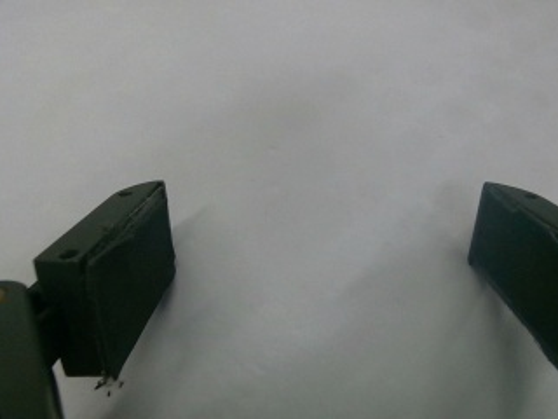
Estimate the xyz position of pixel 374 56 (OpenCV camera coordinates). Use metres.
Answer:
(0.034, -0.055, 0.134)

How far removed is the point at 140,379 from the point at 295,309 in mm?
41

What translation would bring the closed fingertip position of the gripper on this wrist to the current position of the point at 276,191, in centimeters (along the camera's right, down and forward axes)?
(-1.6, -0.7, 0.2)

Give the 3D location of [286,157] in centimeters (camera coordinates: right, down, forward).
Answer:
(0.3, -1.6, 11.7)

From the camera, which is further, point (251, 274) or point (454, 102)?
point (454, 102)

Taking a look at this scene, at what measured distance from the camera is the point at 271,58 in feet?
0.441

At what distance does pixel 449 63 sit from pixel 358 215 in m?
0.070

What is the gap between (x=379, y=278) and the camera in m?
0.101

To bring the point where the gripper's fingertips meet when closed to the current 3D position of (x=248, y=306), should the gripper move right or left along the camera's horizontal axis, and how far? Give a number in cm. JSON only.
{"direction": "left", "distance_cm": 2.3}

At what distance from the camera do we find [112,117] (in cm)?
12.5

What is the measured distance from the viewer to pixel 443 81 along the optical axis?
12.9cm

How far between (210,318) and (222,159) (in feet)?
0.155

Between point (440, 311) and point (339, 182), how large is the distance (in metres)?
0.045

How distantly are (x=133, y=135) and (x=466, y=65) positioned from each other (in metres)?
0.117

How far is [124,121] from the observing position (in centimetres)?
12.4

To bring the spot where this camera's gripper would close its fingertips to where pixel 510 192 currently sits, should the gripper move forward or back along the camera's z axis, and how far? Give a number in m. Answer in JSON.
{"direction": "back", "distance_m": 0.031}

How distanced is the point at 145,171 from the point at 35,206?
3.2cm

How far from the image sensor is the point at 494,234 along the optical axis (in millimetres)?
82

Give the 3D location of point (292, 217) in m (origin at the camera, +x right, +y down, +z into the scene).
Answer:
(0.004, 0.002, 0.109)

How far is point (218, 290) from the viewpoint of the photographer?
100mm

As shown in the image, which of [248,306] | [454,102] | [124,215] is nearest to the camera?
[124,215]

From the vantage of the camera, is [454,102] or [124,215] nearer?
[124,215]

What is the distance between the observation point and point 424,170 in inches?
4.49

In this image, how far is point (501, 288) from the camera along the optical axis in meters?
0.081

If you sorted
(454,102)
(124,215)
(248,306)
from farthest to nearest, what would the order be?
(454,102), (248,306), (124,215)

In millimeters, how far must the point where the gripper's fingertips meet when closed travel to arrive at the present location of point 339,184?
10

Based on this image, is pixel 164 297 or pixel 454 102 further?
pixel 454 102
